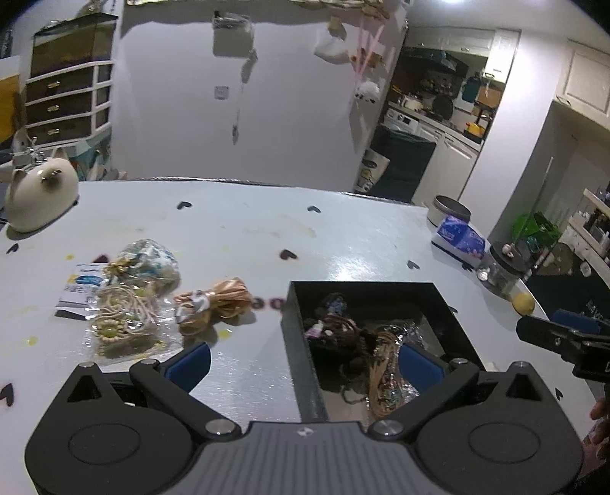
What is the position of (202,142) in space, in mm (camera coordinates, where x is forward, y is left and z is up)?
(1030, 421, 564)

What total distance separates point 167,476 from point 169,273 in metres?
0.322

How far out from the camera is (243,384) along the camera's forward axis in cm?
27.0

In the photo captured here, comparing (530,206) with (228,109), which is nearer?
(228,109)

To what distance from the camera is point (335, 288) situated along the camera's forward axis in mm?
315

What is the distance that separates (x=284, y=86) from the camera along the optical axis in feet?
3.066

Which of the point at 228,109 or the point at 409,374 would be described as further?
the point at 228,109

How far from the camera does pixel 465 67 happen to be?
6.456 feet

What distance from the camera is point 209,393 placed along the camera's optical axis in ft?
0.829

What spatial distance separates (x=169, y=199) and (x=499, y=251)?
0.665m

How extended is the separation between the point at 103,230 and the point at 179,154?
81.3 cm

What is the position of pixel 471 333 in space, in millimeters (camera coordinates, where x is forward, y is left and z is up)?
(399, -272, -89)

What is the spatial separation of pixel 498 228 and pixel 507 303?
145.2cm

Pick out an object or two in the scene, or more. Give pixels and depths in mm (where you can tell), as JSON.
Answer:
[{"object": "shiny wrapper", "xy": [378, 350], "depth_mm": 322}, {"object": "black open box", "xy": [301, 343], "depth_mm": 252}, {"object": "peach satin scrunchie", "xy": [215, 305], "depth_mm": 311}, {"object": "cream cat-shaped pot", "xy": [38, 194]}]

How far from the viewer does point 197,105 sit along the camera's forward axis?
3.013 ft

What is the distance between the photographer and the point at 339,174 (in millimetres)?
1265

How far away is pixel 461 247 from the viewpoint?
0.541 meters

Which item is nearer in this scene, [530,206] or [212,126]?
[212,126]
